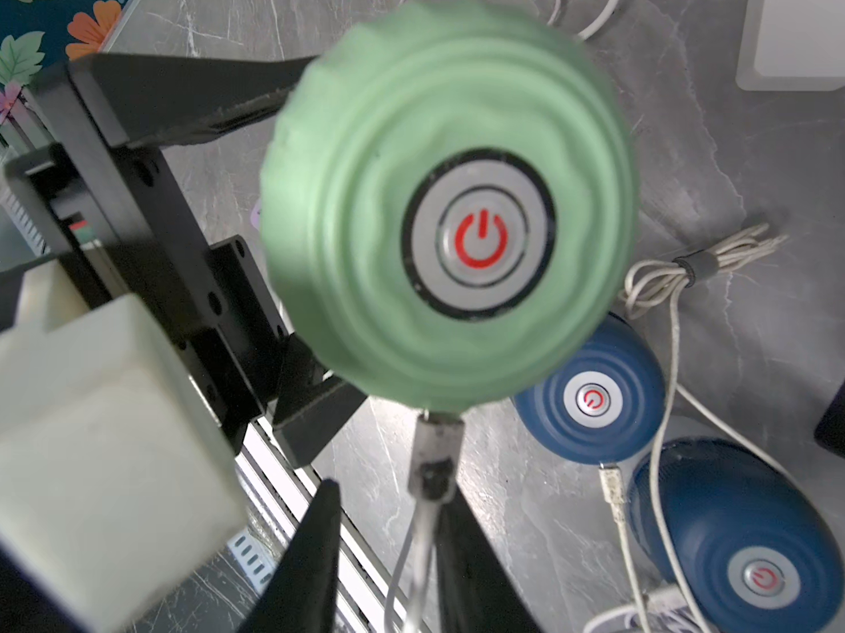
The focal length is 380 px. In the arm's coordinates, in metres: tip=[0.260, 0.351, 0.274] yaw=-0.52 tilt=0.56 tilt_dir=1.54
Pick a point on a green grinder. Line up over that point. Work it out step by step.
Green grinder: at (462, 130)
Going straight down, the gripper lands at: (457, 350)
Error right in the picture ≈ 0.022 m
Error up in the picture ≈ 0.074 m
Picture right, in the arm's axes = (cos(yaw), sin(yaw)) = (cos(-0.52), sin(-0.52)) = (0.868, -0.497)
Picture up, in the arm's axes = (-sin(yaw), cos(yaw)) = (0.497, 0.868)
Move = error right × picture right + error up × picture up = 0.022 × (0.868, -0.497) + 0.074 × (0.497, 0.868) = (0.056, 0.053) m
New position = tip + move = (0.260, 0.351) + (0.056, 0.053) = (0.316, 0.404) m
Length of the move = √(0.056² + 0.053²) = 0.077 m
Lined up before the move (within 0.02 m)? 0.077 ≥ 0.02, so no
